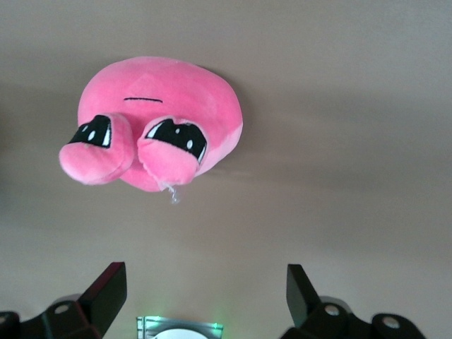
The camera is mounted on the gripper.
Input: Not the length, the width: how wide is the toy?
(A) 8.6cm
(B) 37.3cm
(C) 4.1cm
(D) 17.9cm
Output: (D)
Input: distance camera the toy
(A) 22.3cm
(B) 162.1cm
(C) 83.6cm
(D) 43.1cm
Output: (A)
